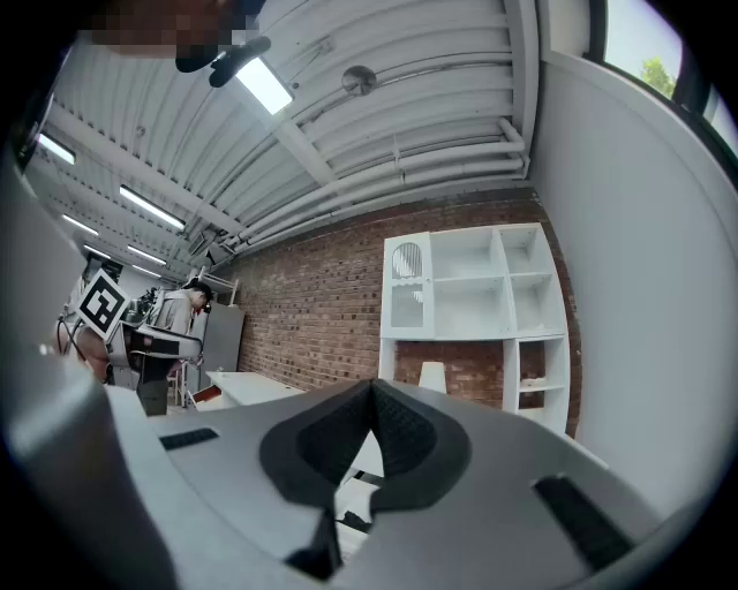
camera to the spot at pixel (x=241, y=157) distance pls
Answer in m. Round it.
Looks like 1.45 m.

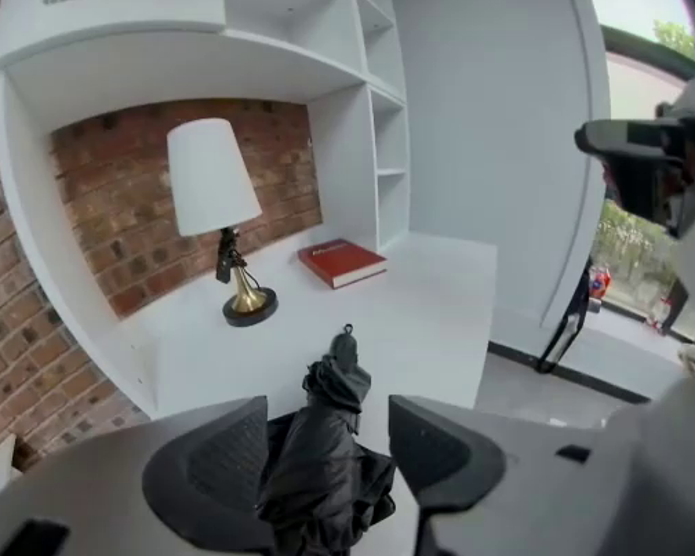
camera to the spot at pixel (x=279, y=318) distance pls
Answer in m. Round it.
Looks like 0.43 m.

